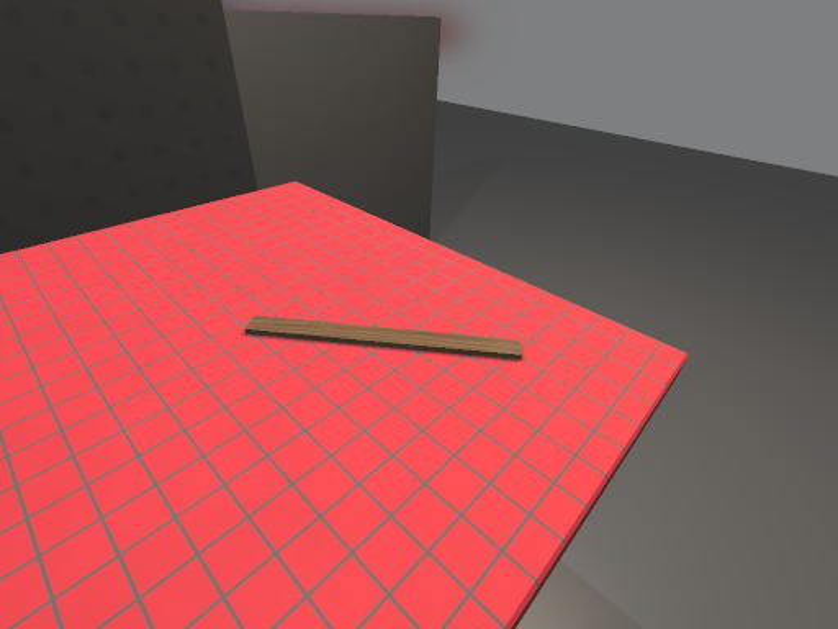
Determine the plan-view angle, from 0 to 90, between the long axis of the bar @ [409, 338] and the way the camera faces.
roughly 85 degrees

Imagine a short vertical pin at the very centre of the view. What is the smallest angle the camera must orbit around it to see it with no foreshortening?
roughly 36 degrees

